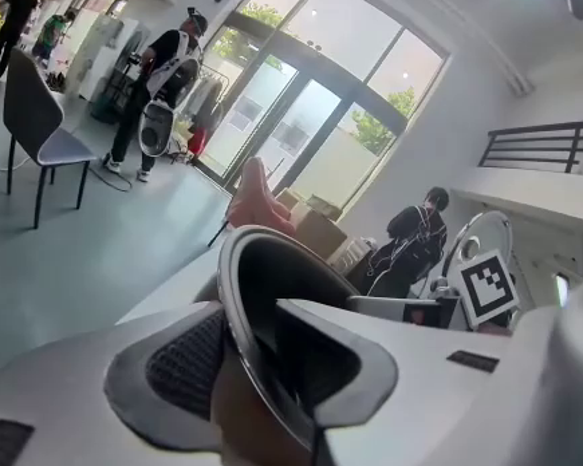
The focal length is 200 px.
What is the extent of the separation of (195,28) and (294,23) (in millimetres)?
2284

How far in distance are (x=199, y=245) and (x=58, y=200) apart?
3.651 feet

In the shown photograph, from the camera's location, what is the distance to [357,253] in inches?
93.99

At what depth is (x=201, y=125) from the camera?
7.682 ft

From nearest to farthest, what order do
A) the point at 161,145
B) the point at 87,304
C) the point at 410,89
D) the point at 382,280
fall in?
1. the point at 87,304
2. the point at 161,145
3. the point at 382,280
4. the point at 410,89

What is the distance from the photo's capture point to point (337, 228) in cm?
201.2

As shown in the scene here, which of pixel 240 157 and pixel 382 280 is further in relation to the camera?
pixel 240 157

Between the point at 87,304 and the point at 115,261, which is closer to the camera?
the point at 87,304

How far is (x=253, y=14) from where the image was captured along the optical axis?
216.6 centimetres

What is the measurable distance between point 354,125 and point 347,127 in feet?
0.387

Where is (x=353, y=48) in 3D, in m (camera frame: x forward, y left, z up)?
(2.448, -1.142, 2.833)

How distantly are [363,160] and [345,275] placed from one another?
1795 mm

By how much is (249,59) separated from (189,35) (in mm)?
1854

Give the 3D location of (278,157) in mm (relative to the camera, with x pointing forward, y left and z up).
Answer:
(2982, 183, 1168)

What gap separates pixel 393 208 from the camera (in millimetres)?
2958

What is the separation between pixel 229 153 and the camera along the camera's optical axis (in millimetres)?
2944

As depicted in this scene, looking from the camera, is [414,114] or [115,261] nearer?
[115,261]

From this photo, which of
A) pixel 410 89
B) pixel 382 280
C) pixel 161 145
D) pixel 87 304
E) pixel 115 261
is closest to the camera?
pixel 87 304

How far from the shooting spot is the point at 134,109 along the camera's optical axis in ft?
3.781

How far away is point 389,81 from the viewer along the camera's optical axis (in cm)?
261.3

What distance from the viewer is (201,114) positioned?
223.4 centimetres

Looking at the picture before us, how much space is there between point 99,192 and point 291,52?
3.227 meters

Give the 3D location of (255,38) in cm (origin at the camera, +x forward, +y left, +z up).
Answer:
(229.9, 42.2, 308.4)
